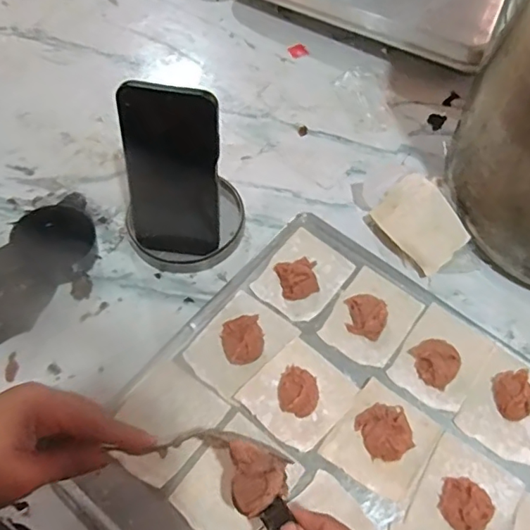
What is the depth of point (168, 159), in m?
0.474
